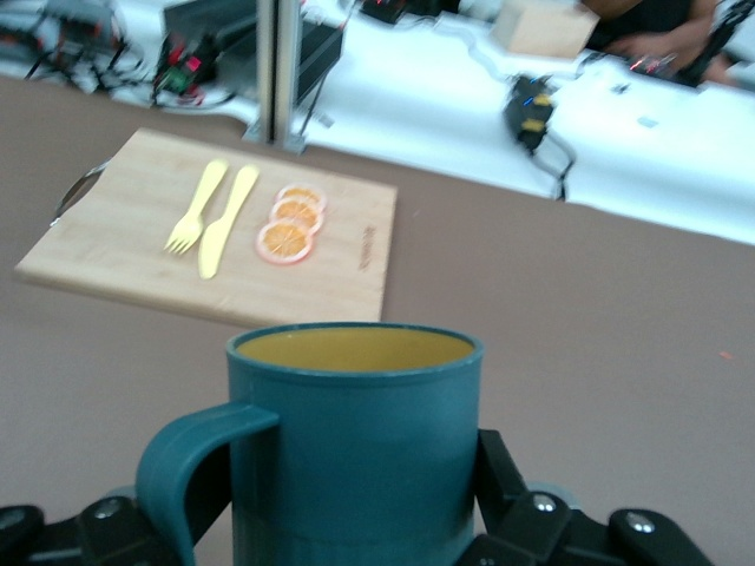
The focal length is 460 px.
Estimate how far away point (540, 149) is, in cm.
77.4
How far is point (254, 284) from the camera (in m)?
0.439
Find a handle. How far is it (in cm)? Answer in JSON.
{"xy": [184, 445], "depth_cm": 10.1}
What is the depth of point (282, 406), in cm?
11.1
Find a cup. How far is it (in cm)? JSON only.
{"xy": [347, 423], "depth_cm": 10.9}
